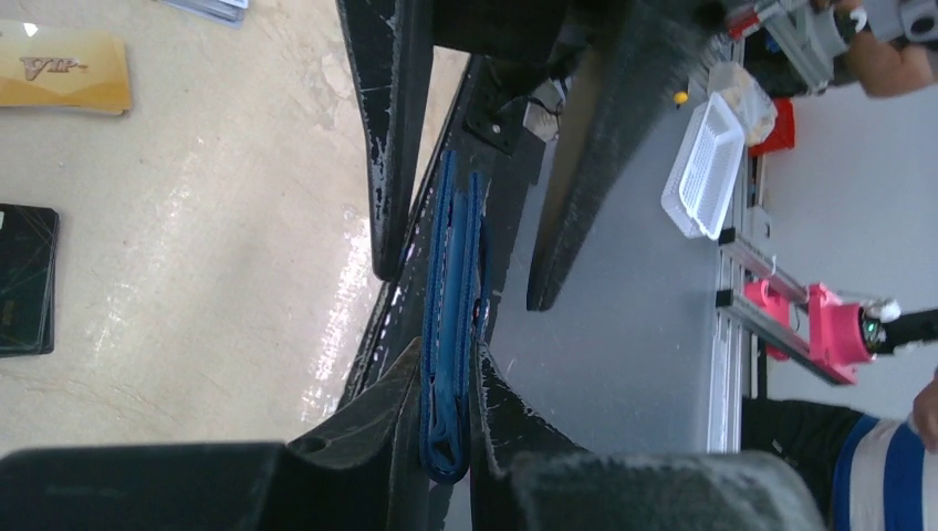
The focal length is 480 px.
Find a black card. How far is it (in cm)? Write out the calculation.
Location: (24, 280)
Edge pixels: (29, 206), (29, 354)
Size in pixels = 354 − 206 = 148 px
Physical size ≈ 9.1 cm
Depth = focal length × physical size / size in pixels = 480 × 9.1 / 148 = 29.5 cm
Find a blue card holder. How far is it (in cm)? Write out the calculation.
Location: (451, 278)
Edge pixels: (425, 314), (475, 319)
Size in pixels = √((475 − 425)² + (319 − 314)²) = 50 px
Physical size ≈ 1.2 cm
Depth = focal length × physical size / size in pixels = 480 × 1.2 / 50 = 11.5 cm
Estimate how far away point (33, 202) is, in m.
0.301
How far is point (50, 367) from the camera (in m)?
0.291
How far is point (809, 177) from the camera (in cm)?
246.8
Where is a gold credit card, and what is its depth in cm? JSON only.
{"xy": [60, 69], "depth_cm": 31.3}
